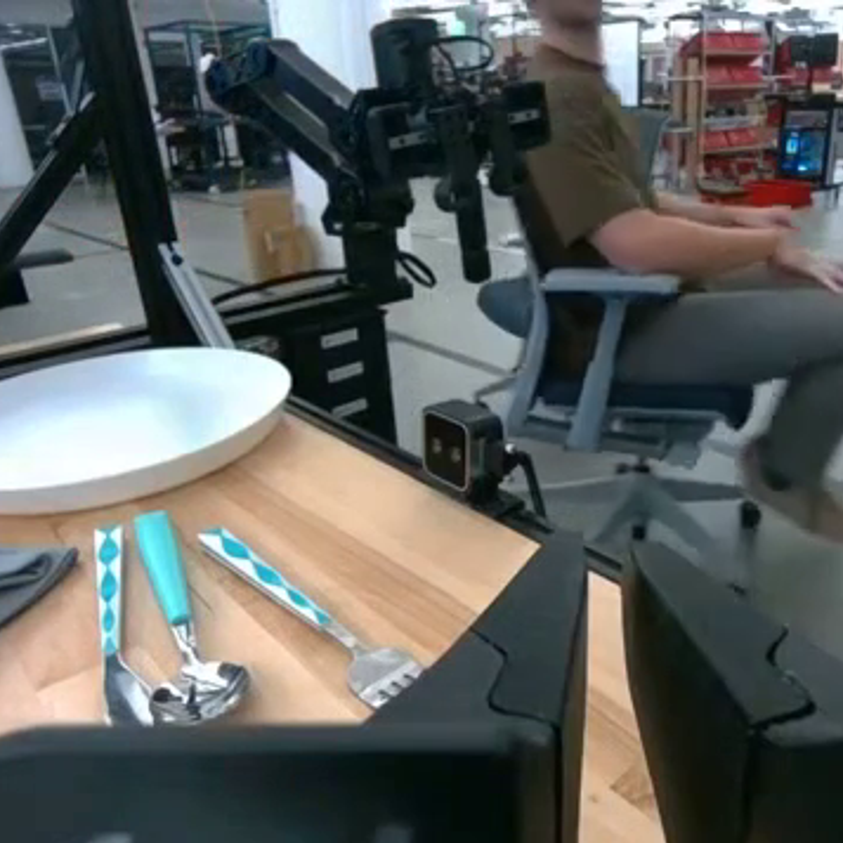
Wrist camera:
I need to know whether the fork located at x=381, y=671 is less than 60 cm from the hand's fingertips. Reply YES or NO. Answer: YES
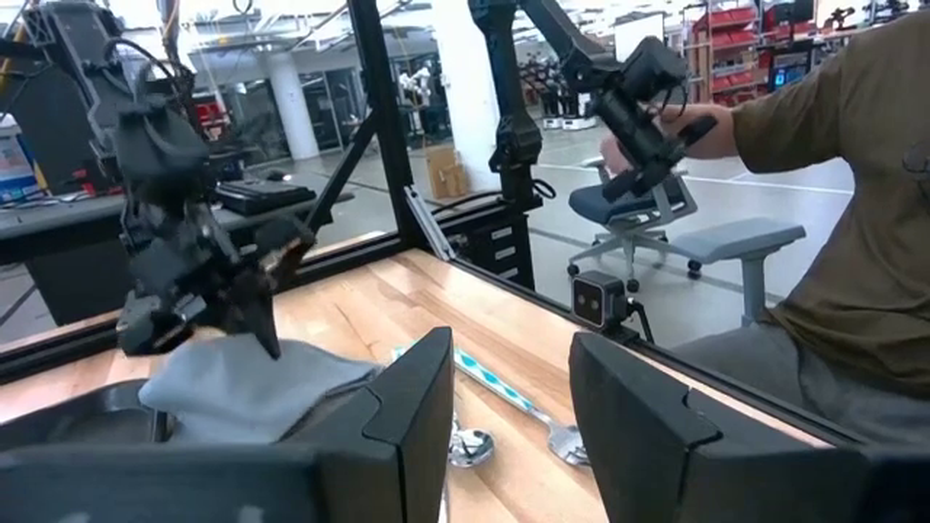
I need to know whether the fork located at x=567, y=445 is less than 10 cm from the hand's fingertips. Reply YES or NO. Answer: NO
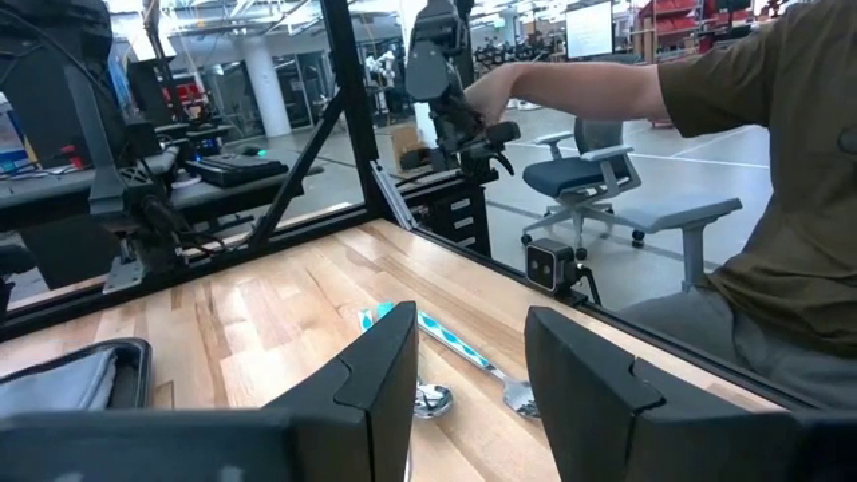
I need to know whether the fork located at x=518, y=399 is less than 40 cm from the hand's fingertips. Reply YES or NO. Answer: YES
